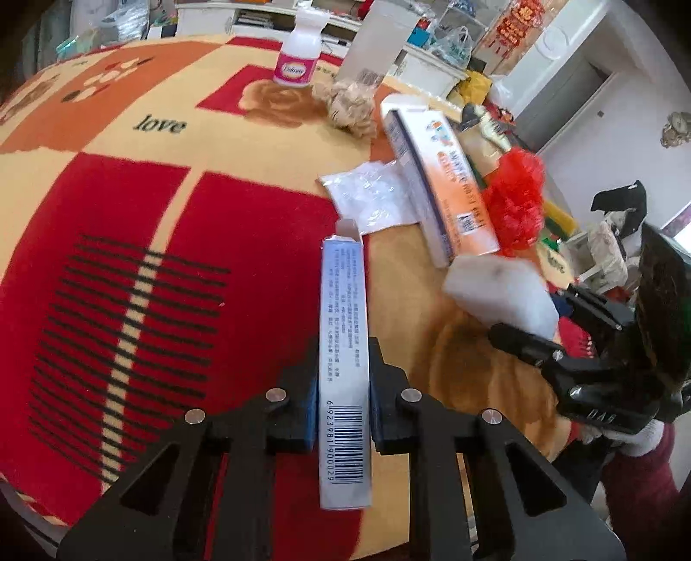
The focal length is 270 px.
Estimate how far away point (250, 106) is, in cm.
21.5
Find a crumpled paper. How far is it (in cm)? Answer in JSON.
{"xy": [350, 105], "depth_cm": 21.6}
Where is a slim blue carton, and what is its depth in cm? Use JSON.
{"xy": [344, 362], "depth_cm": 9.3}
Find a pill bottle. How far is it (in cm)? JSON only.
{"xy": [300, 55], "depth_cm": 22.5}
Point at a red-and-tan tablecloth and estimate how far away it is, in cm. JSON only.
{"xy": [130, 215], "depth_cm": 12.8}
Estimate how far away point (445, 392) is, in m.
0.15
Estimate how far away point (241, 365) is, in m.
0.12
